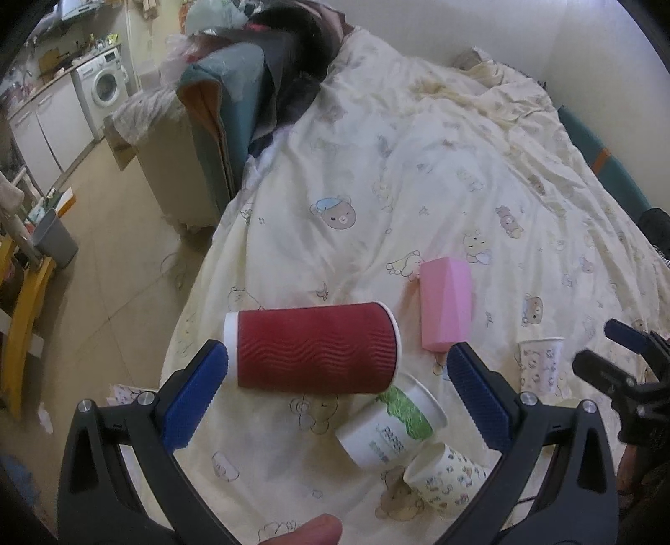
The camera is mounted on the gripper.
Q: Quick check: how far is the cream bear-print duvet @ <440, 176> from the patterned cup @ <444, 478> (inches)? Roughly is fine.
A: roughly 18in
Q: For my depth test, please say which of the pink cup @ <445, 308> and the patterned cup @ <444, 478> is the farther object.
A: the pink cup
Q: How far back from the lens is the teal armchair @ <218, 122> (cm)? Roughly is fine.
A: roughly 28cm
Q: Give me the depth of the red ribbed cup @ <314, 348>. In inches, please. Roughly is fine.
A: roughly 7in
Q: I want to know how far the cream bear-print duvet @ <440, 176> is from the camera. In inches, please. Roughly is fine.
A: roughly 17in
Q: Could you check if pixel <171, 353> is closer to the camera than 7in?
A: no
